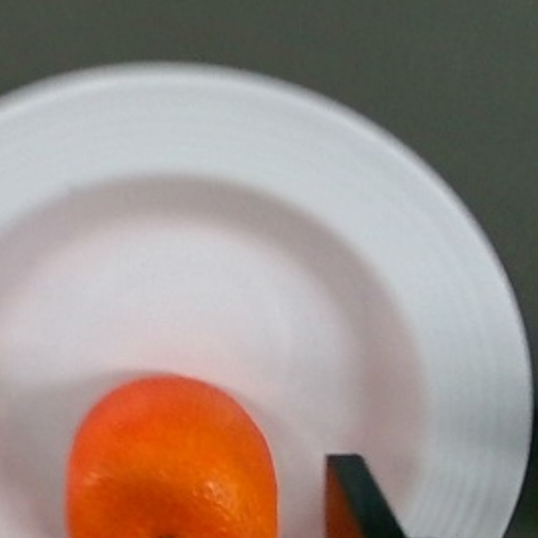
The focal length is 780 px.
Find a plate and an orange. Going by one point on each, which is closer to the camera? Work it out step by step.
Plate: pixel (111, 225), depth ≈ 24.1 cm
Orange: pixel (169, 482), depth ≈ 20.8 cm
Compare the depths: 20.8 < 24.1
Closer: orange
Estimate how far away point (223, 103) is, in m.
0.220
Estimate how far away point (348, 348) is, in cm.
24.7
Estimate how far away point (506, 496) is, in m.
0.244
